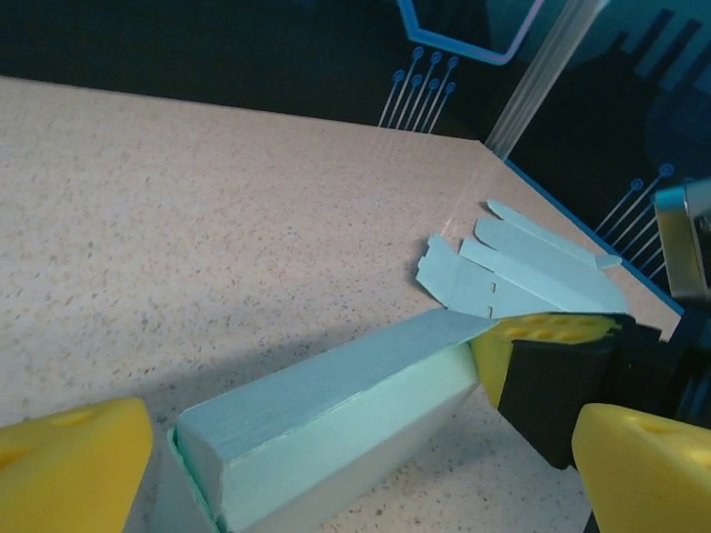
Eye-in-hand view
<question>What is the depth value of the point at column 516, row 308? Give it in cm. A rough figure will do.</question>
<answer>About 45 centimeters</answer>
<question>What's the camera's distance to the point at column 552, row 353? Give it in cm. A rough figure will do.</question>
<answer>About 17 centimeters</answer>
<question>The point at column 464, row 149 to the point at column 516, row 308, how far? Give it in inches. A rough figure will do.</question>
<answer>About 16 inches</answer>
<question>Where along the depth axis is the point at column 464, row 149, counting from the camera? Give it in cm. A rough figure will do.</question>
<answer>About 78 centimeters</answer>
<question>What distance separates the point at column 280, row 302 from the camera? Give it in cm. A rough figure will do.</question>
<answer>About 35 centimeters</answer>
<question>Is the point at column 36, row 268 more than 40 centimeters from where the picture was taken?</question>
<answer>No</answer>
